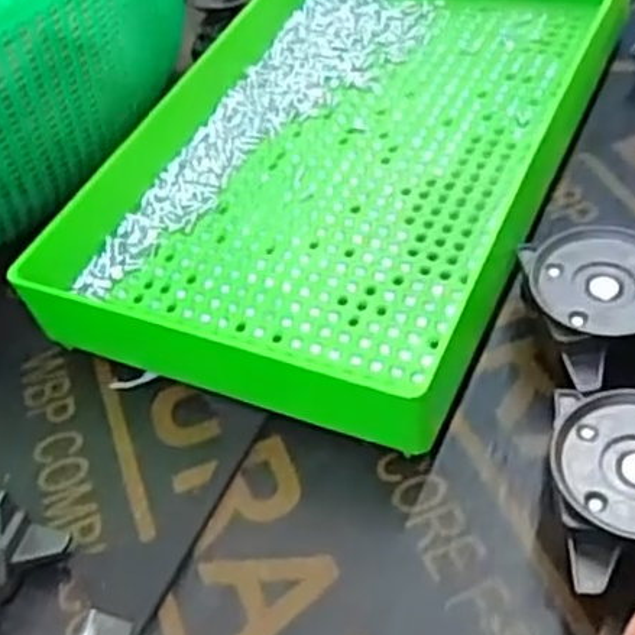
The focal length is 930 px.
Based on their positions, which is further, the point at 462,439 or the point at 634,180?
the point at 634,180

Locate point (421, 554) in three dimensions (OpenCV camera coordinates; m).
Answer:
(0.028, 0.065, 0.261)

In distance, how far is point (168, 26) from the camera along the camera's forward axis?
0.357 meters

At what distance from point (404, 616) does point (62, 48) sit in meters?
0.205

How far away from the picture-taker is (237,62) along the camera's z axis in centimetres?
39.8

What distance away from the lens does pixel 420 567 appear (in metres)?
0.258

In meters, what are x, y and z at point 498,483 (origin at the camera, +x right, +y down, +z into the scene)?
(0.051, 0.047, 0.270)

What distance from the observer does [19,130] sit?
30.9cm

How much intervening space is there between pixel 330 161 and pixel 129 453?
0.136 m

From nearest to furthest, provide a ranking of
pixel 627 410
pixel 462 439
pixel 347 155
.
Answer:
pixel 627 410
pixel 462 439
pixel 347 155

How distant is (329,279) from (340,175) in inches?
2.07

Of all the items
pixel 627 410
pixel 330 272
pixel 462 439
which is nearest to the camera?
pixel 627 410

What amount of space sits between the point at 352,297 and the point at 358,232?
31mm

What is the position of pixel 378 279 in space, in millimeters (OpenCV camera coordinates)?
(20, -13, 313)

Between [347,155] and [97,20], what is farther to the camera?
[347,155]

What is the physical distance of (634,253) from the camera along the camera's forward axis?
0.287 m

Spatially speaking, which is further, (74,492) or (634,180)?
(634,180)

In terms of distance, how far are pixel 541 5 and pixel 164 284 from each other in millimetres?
213

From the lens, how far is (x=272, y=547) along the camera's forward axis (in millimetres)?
268

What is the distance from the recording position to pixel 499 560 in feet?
0.838

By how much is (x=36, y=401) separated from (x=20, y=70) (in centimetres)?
11.1

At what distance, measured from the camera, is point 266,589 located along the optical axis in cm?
26.0

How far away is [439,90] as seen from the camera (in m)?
0.377
